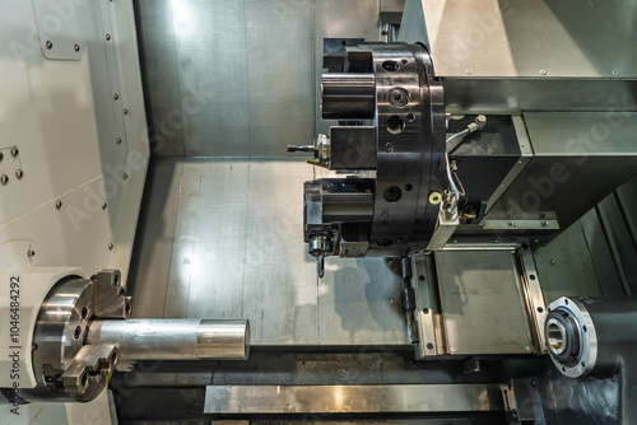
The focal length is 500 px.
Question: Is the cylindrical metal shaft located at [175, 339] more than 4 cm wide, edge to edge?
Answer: Yep.

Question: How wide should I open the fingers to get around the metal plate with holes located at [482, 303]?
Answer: About 23.5 cm.

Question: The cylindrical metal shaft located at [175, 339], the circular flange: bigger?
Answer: The cylindrical metal shaft.

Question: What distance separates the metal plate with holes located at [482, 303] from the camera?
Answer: About 142.3 cm.

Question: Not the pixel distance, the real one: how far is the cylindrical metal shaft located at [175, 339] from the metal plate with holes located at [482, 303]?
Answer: About 84.6 cm.

